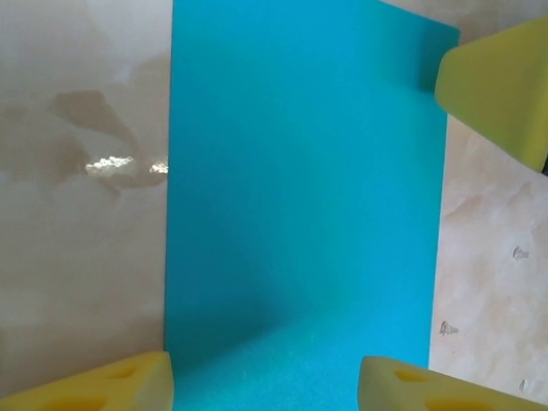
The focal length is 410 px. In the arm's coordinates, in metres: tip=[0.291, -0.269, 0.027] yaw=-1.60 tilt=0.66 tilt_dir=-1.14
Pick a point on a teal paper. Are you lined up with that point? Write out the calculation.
Teal paper: at (309, 124)
Spot straight below the gripper: (237, 352)
Error right in the picture ≈ 0.022 m
Error up in the picture ≈ 0.058 m
Picture right, in the arm's axes = (cos(yaw), sin(yaw)) = (cos(-1.60), sin(-1.60)) = (-0.029, -1.000)
Picture up, in the arm's axes = (-sin(yaw), cos(yaw)) = (1.000, -0.029)
Move = error right × picture right + error up × picture up = 0.022 × (-0.029, -1.000) + 0.058 × (1.000, -0.029) = (0.057, -0.024) m
New position = tip + move = (0.291, -0.269) + (0.057, -0.024) = (0.348, -0.293) m
Length of the move = √(0.057² + (-0.024)²) = 0.062 m
Lined up (within 0.02 m)? 0.062 ≥ 0.02, so no
